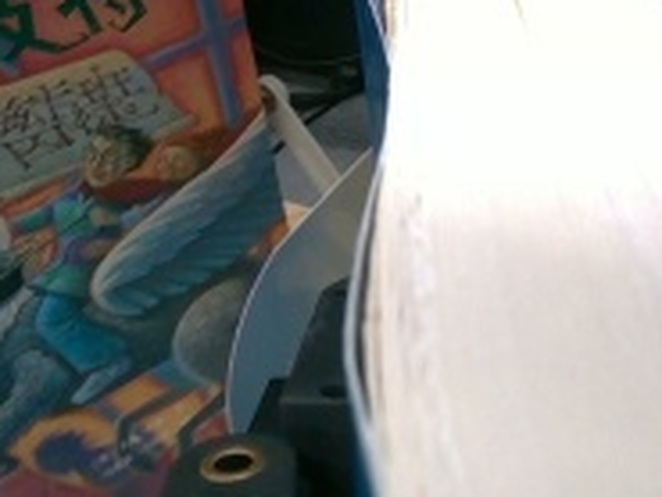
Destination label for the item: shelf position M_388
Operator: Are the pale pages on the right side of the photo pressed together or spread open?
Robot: Pressed together
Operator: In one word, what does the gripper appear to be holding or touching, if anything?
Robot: Book
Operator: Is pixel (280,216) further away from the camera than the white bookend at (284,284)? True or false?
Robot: true
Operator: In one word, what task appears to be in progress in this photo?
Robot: Shelving
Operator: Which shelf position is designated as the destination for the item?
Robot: The designated shelf position is M_388.
